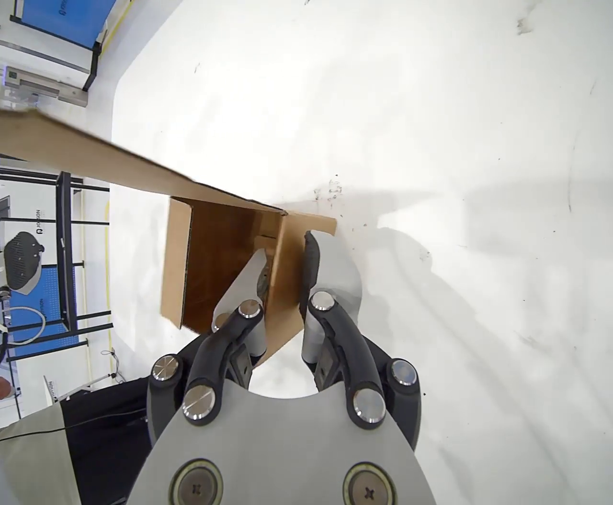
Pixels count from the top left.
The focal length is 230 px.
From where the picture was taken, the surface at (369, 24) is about 151 mm away.
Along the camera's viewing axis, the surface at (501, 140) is 110 mm out.
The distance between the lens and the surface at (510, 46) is 104 mm.
